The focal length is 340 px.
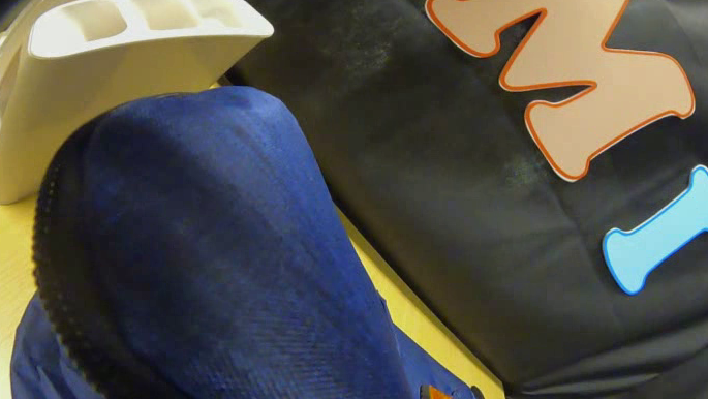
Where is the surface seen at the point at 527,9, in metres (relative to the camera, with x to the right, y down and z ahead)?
(0.198, -0.291, 0.317)

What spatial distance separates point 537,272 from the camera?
17.91 inches

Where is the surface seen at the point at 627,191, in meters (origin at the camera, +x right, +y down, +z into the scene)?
(0.406, -0.033, 0.376)

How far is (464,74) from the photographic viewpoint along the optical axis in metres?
0.393

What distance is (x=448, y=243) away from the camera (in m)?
0.482

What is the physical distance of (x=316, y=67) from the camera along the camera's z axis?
449mm

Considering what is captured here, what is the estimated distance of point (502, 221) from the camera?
1.467 ft

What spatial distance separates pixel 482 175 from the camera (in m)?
0.435

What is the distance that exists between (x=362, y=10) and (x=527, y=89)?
25.7 centimetres

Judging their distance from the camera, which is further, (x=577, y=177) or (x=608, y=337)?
(x=608, y=337)

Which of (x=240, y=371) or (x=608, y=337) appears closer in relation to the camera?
(x=240, y=371)

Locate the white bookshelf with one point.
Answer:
[94,87]

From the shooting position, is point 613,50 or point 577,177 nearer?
point 613,50

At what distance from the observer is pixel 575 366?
19.02 inches

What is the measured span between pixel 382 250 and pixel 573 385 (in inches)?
21.80

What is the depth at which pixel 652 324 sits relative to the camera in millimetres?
410

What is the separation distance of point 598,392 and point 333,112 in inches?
33.79

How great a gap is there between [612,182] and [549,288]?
22.7cm
